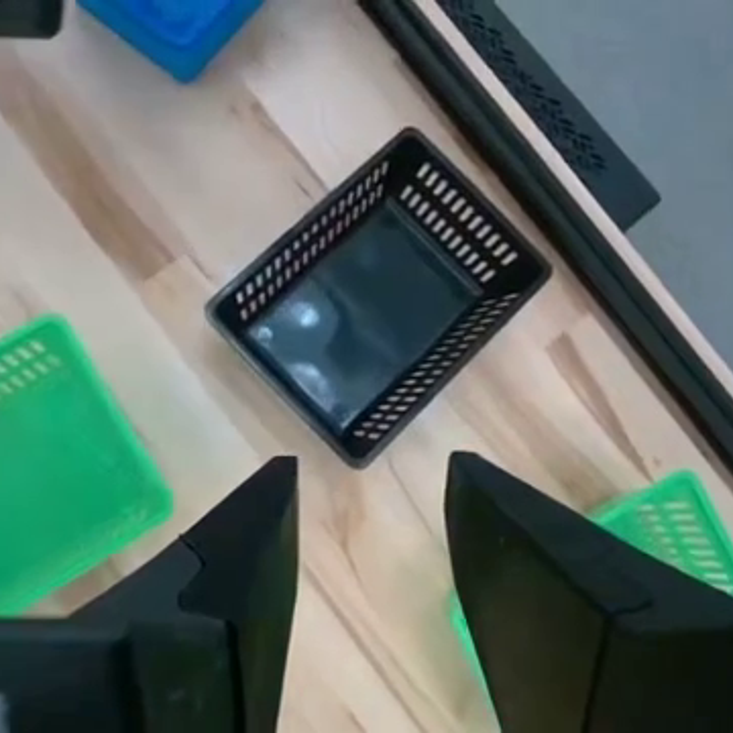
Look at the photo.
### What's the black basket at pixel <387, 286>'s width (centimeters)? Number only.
15.7

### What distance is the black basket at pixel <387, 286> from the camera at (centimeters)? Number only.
40.7

